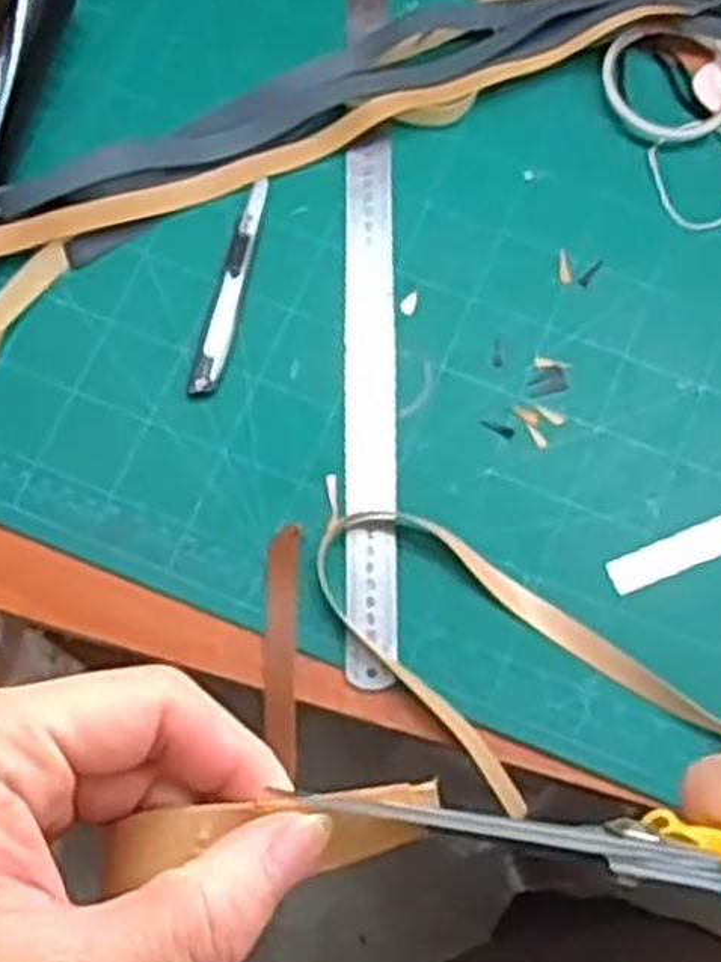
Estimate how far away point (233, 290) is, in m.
0.722
